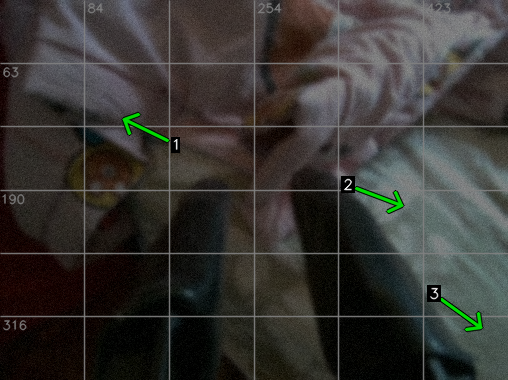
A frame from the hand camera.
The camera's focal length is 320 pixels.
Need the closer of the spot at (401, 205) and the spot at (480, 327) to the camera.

the spot at (480, 327)

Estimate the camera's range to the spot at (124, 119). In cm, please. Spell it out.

twenty-nine centimetres

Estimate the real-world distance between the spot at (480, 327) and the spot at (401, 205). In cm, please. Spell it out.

eleven centimetres

